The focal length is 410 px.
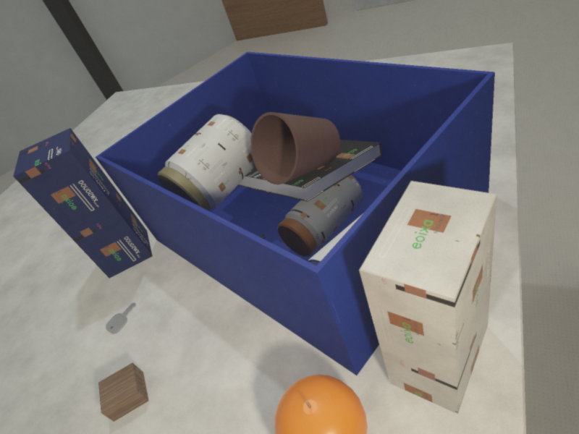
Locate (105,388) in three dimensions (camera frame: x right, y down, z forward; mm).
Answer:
(-206, 192, 459)

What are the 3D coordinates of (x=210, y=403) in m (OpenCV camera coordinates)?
(-0.084, 0.199, 0.439)

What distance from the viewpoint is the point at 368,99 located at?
564 millimetres

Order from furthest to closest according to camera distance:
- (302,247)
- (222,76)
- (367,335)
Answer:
(222,76)
(302,247)
(367,335)

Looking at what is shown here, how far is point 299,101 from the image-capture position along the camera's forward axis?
0.669 metres

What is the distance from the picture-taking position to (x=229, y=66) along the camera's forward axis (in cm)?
66.0

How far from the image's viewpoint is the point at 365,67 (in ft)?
1.742

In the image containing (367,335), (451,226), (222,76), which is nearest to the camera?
(451,226)

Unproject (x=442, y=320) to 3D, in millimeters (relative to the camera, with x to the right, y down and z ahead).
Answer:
(101, 69, 271)

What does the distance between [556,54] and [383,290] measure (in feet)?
7.445

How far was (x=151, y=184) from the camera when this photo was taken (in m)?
0.463

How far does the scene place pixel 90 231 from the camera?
1.896 ft

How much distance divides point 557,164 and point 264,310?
4.752 feet

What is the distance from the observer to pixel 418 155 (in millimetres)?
367

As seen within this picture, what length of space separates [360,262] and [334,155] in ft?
0.655

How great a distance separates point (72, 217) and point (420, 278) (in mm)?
480

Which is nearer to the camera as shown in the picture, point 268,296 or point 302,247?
point 268,296

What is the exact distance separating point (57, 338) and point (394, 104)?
562 millimetres

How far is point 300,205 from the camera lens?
531 mm

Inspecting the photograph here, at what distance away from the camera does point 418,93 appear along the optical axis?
1.651 feet

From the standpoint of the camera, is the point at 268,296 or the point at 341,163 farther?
the point at 341,163

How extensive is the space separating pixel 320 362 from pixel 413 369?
11.8cm
